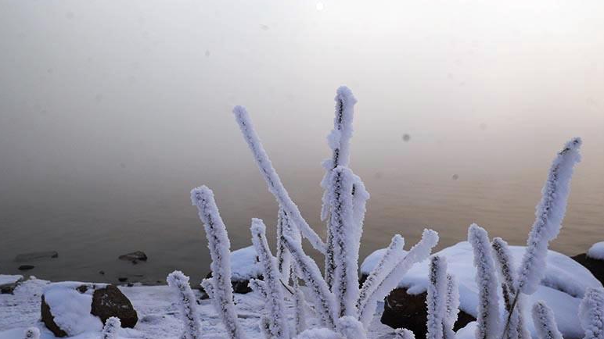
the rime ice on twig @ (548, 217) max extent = 9 inches
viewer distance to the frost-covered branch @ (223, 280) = 31 inches
